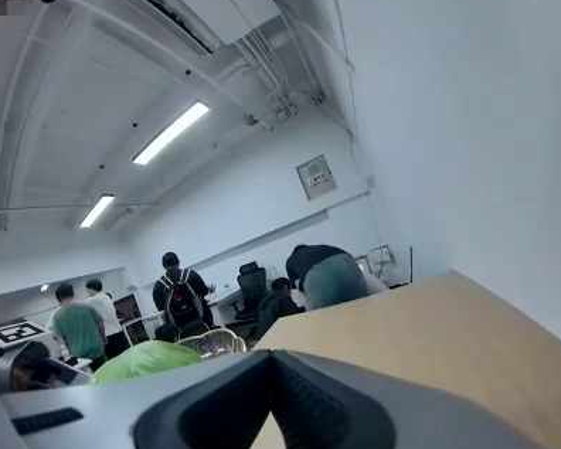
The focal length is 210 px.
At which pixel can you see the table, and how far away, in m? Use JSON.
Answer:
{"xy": [448, 346], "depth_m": 0.422}

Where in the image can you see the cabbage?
[145, 363]

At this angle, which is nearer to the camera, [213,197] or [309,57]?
[309,57]

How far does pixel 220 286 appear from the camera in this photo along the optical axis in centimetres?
377.8

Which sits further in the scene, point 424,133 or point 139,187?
point 139,187

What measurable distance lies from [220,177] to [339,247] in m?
2.24

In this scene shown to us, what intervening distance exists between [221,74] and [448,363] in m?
2.82

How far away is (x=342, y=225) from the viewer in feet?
9.72

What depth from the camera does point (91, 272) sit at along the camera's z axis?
3.69 m

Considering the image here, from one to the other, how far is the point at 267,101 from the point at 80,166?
294.0 cm

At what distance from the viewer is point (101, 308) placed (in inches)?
89.18

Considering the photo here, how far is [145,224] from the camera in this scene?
14.100 ft

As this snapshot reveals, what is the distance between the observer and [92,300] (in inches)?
87.85

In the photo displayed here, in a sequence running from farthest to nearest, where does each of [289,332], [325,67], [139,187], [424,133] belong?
[139,187] → [325,67] → [289,332] → [424,133]

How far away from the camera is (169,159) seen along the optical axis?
328.7cm

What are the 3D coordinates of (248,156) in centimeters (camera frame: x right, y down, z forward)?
(-50.0, -109.2, 337.7)

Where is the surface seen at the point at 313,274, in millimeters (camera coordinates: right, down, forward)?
(197, 288, 1224)

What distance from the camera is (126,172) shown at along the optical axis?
3106 millimetres

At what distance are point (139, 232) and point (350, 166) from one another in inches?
179.25
